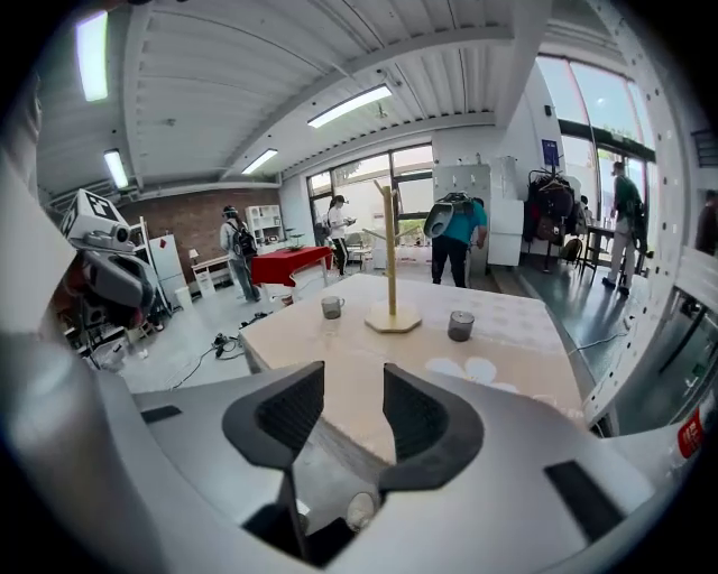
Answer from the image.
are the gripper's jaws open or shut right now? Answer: open, with nothing between them
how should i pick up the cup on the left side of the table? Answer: gently, by its handle or rim
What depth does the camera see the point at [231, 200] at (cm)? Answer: 365
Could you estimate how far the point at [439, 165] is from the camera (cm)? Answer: 231
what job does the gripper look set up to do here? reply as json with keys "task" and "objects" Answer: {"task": "probably hanging the cups on the wooden stand", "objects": ["cups", "wooden stand"]}
